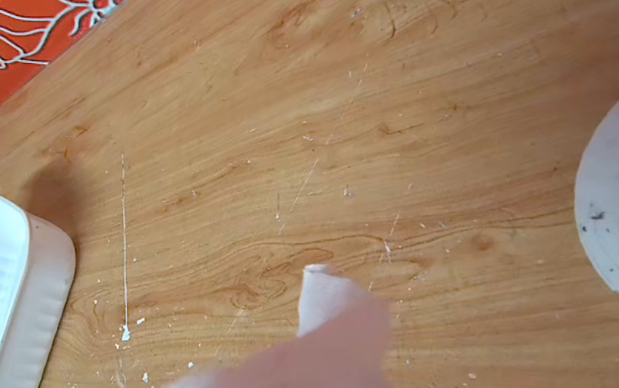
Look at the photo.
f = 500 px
the spot at column 118, row 179 depth estimate: 47.0 centimeters.
greater camera distance (the spot at column 10, row 165, the spot at column 230, row 191): The spot at column 10, row 165.
depth of the spot at column 532, row 149: 28.3 centimeters.
